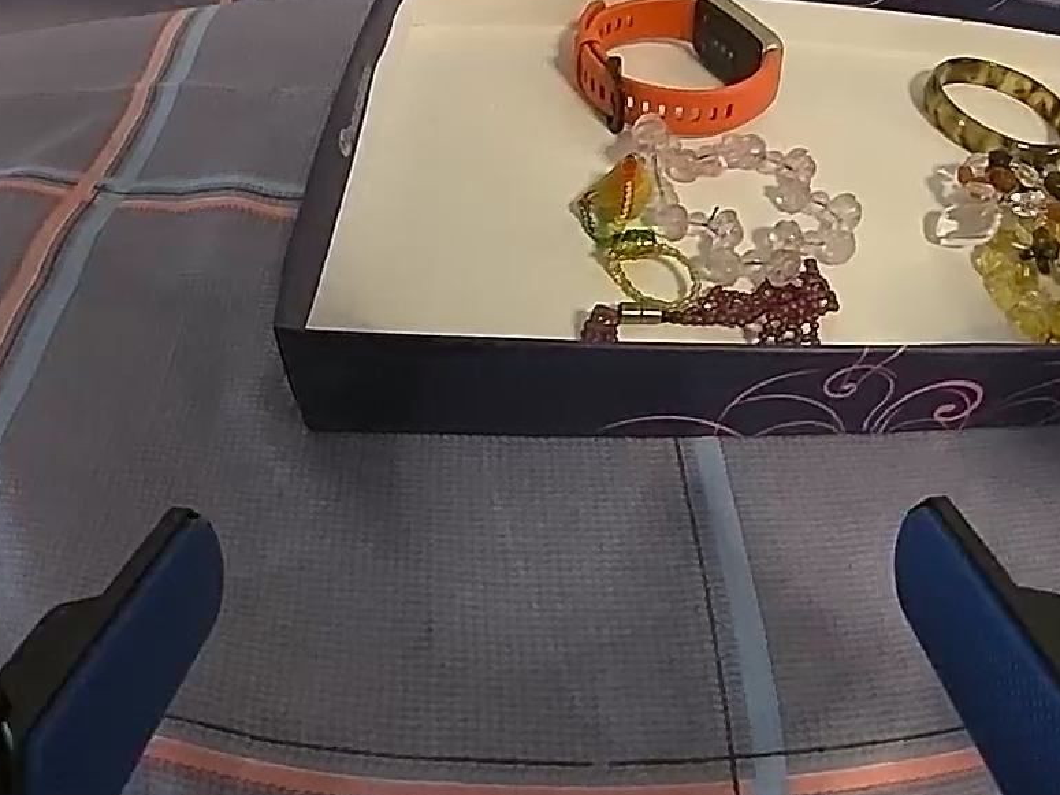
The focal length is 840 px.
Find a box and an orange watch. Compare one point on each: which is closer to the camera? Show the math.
Box: at (438, 290), depth ≈ 20.1 cm
Orange watch: at (711, 25), depth ≈ 27.5 cm
Comparison: 20.1 < 27.5
Closer to the camera: box
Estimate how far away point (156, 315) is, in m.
0.193
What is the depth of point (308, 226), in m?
0.177
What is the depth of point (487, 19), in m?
0.296
